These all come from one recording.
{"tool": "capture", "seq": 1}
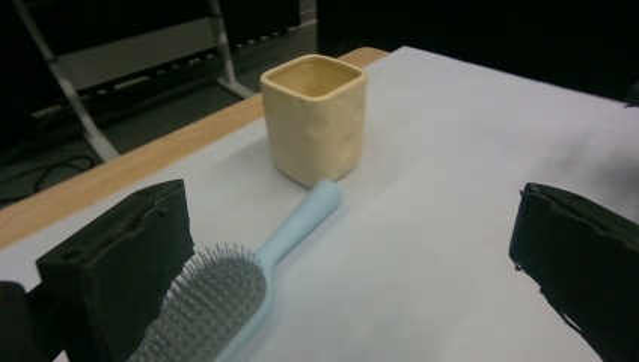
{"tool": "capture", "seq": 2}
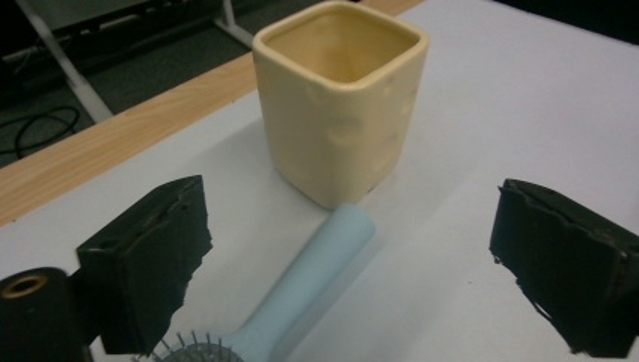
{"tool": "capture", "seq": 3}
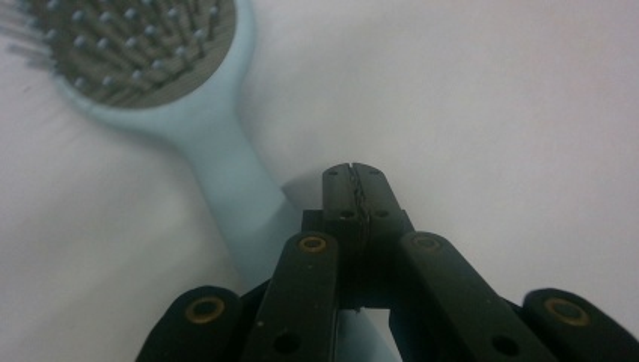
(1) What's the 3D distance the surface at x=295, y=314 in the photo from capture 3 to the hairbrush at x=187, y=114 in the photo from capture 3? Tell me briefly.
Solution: 6.2 centimetres or so.
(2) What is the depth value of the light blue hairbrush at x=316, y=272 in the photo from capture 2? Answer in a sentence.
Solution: It's about 19.3 centimetres away.
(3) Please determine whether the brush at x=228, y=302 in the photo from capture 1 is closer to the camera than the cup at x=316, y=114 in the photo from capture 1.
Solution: yes
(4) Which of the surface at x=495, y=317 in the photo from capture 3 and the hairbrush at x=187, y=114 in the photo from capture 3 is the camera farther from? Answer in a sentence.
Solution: The hairbrush at x=187, y=114 in the photo from capture 3 is further.
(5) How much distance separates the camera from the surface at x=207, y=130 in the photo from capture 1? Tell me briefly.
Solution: Estimated at 48.7 centimetres.
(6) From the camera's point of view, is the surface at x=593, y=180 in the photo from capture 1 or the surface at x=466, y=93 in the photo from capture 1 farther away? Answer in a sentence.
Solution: The farther one is the surface at x=466, y=93 in the photo from capture 1.
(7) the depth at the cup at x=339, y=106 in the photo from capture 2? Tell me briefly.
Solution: Around 16.5 centimetres.
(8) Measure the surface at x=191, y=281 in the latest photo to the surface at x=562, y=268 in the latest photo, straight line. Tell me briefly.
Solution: 13.3 centimetres
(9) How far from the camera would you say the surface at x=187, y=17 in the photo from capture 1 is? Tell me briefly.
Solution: About 170.9 centimetres.
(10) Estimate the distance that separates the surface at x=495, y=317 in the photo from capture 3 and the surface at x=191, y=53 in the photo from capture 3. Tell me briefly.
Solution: roughly 9.3 centimetres
